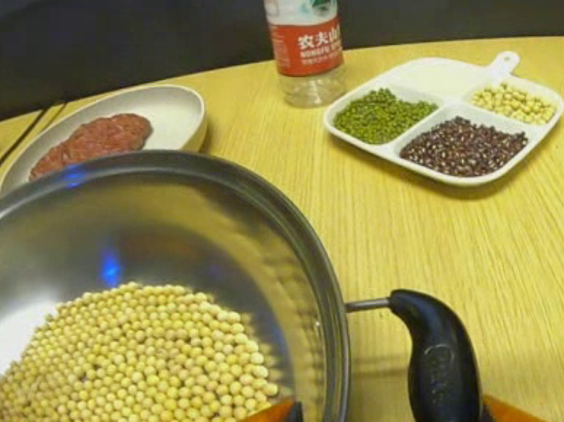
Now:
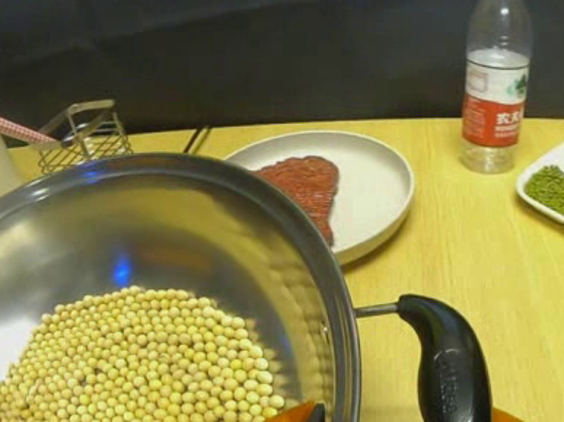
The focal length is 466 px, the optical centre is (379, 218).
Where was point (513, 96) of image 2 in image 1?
[314, 15]
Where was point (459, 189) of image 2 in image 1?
[269, 129]
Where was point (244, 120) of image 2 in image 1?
[92, 90]
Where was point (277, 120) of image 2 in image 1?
[123, 85]
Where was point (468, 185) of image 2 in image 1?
[281, 123]
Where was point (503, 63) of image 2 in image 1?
out of view
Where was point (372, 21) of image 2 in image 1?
out of view
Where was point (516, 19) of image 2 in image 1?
out of view
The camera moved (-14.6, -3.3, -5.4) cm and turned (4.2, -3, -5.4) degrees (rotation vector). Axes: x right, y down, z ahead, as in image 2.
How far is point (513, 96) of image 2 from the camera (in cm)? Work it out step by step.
Match in image 1: (314, 15)
Lens distortion: too large to triangulate
Depth ≈ 41.9 cm
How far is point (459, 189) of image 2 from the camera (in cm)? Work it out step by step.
Match in image 1: (269, 129)
Lens distortion: too large to triangulate
Depth ≈ 45.8 cm
